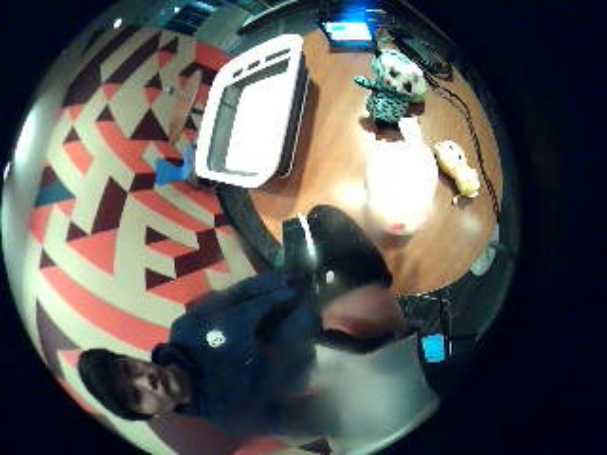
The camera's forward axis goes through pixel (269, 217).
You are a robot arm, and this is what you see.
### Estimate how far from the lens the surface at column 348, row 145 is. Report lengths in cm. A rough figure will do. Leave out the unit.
25

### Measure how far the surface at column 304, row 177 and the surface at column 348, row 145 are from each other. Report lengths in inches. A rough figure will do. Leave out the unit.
5

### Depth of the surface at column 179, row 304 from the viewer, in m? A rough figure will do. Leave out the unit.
0.95

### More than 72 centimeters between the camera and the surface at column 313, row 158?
No.

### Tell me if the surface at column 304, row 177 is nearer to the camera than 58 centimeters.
Yes.

